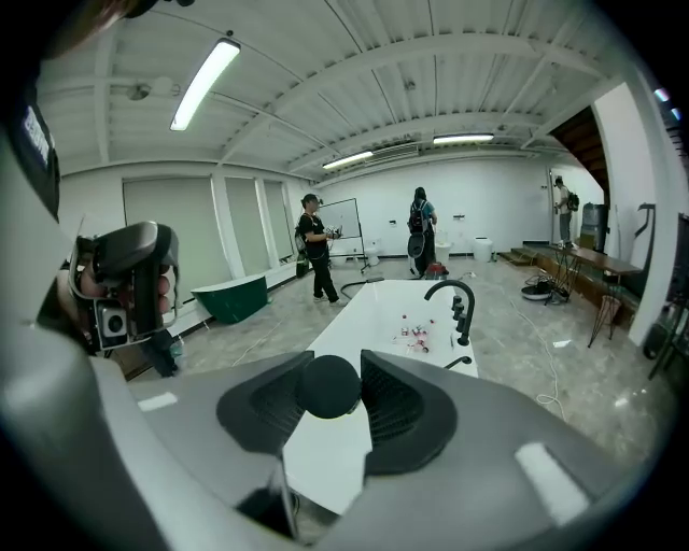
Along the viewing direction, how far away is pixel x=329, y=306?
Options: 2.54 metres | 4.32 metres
2.54 metres
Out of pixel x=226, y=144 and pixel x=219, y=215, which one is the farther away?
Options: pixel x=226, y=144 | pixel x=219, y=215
pixel x=219, y=215
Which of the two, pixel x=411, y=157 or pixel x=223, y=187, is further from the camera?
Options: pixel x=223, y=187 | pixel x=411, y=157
pixel x=411, y=157
